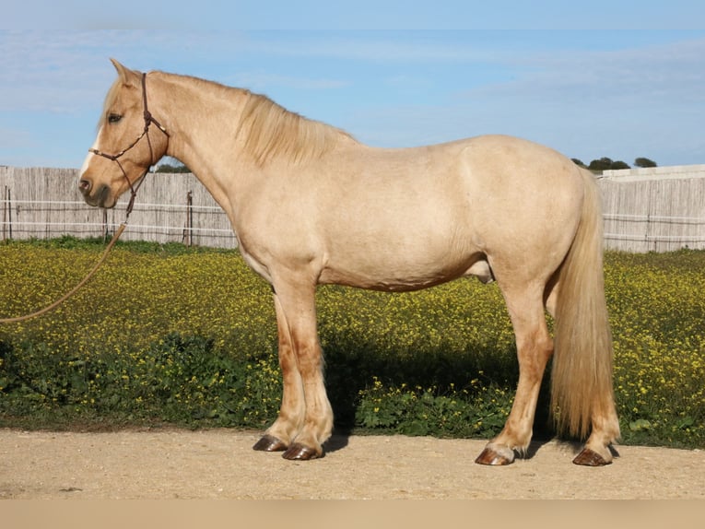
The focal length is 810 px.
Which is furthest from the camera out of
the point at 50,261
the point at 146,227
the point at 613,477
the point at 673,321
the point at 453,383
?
the point at 146,227

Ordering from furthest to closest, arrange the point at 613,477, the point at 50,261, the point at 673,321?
1. the point at 50,261
2. the point at 673,321
3. the point at 613,477

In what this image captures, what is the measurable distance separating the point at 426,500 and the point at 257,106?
3.05m

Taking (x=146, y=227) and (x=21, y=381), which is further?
(x=146, y=227)

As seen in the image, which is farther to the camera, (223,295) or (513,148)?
(223,295)

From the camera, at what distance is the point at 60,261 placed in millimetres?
16660

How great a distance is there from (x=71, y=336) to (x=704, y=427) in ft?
21.3

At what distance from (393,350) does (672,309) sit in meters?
4.74

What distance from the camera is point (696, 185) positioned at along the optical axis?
1036 inches

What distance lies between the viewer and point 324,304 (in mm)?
10906

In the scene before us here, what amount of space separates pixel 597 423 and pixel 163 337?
16.1 ft

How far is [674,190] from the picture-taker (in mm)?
26369

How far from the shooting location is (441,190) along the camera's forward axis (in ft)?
17.8

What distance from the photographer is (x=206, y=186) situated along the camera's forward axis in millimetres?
6153

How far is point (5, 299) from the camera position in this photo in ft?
37.7

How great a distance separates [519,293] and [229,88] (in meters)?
2.62

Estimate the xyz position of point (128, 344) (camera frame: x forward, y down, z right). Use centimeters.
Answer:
(860, 85, -239)

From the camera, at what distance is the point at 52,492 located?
481 centimetres

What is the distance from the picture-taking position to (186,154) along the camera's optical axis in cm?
607

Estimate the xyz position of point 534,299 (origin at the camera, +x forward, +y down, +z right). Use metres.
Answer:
(5.42, 0.23, 1.22)

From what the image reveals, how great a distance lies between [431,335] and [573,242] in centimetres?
362

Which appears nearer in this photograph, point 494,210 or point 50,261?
point 494,210

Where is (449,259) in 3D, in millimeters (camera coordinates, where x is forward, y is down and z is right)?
(5449, -34, 654)
